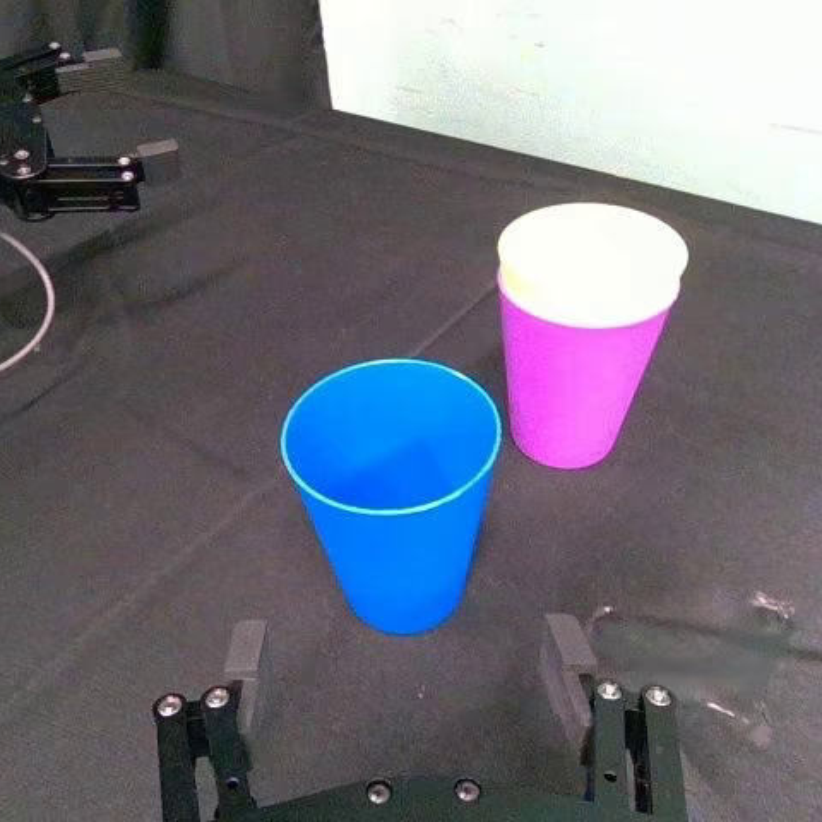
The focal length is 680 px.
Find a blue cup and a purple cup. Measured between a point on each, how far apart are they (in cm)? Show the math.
Blue cup: pixel (394, 488), depth: about 25.3 cm
Purple cup: pixel (579, 386), depth: about 24.4 cm
Difference across the image: about 7.7 cm
Depth difference = 25.3 - 24.4 = 0.9 cm
Distance = sqrt(difference across the image^2 + depth difference^2) = sqrt(7.7^2 + 0.9^2) = 7.8 cm
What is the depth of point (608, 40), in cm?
67.4
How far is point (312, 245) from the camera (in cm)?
44.2
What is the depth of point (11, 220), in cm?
50.9
